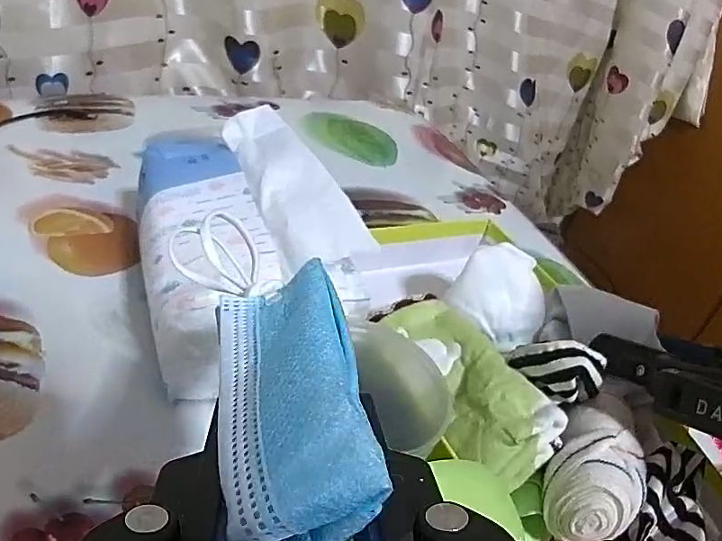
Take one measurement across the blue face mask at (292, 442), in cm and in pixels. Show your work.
Real size ≈ 2.6 cm
Edges: (219, 463), (368, 421)
Size in pixels = √((368 - 219)² + (463 - 421)²) = 155 px
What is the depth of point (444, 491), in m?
0.171
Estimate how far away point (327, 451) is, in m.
0.082
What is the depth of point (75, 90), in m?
0.561
